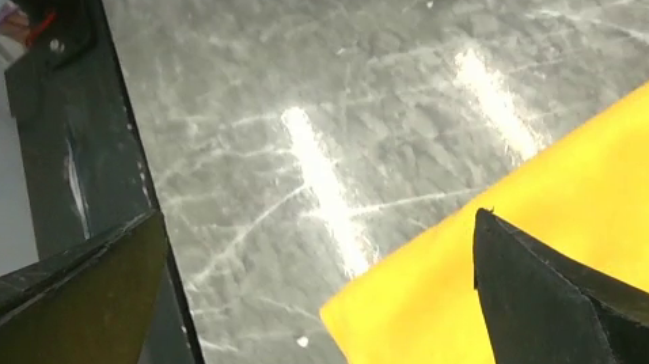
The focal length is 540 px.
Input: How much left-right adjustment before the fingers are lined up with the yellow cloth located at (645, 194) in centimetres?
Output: 15.7 cm right
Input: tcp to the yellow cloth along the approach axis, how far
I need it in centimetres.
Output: ~7.2 cm
